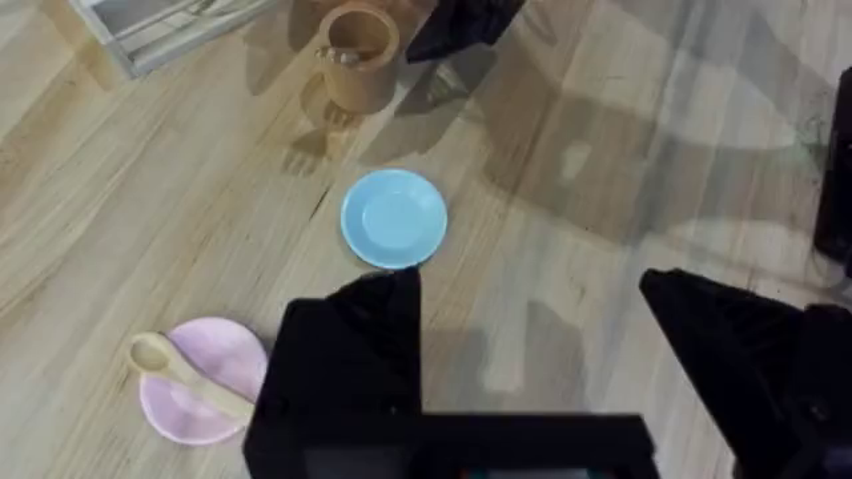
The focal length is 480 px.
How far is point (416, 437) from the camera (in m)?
0.090
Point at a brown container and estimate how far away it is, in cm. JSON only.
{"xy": [360, 28], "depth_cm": 37.1}
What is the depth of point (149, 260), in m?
0.342
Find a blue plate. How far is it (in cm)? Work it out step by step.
Pixel: (394, 208)
Endpoints: (341, 219), (446, 219)
Size in the image = 446 − 341 = 105 px
Real size ≈ 7.8 cm
Distance = focal length × real size / size in the image = 480 × 7.8 / 105 = 35.7 cm
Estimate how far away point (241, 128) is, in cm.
38.1
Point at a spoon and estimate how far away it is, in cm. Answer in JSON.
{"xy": [155, 358], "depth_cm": 30.7}
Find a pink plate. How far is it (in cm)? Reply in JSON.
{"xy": [217, 343], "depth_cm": 32.2}
